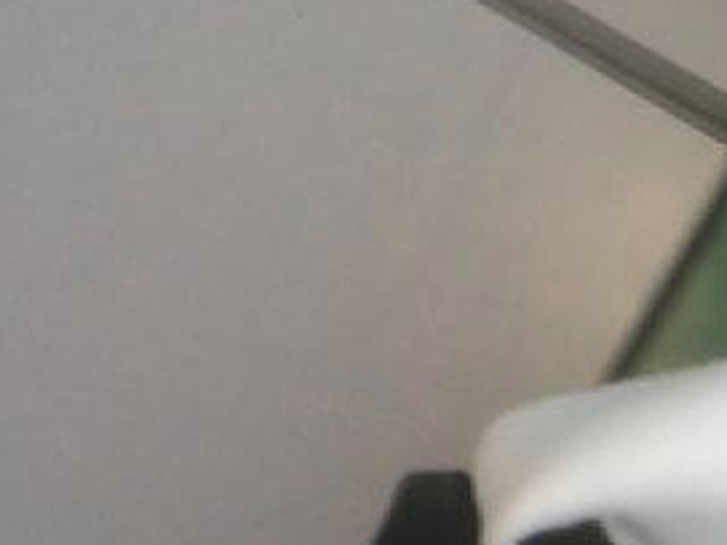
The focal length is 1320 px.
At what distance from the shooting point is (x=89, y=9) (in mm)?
305

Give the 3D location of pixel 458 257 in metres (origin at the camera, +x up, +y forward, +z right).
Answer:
(0.003, 0.265, 0.019)

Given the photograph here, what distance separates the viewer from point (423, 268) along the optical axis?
26.9 centimetres

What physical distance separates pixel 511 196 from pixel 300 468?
7.4cm

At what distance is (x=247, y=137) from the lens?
287 millimetres

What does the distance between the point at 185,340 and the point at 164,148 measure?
1.68 inches

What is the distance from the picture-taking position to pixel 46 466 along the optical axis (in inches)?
12.23

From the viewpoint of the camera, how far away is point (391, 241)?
0.892 feet

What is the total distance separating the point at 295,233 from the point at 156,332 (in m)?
0.04

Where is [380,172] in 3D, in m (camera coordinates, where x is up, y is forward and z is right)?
(0.021, 0.273, 0.004)

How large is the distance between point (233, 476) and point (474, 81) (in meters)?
0.10

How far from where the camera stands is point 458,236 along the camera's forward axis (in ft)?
0.87

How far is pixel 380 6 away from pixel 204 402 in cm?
9.3

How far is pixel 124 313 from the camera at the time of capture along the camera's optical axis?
0.988 feet

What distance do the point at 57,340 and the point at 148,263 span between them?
30 millimetres

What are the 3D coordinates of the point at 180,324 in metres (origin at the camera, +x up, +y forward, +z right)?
(-0.011, 0.295, -0.040)

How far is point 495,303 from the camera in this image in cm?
26.1

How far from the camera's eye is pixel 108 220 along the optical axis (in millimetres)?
303
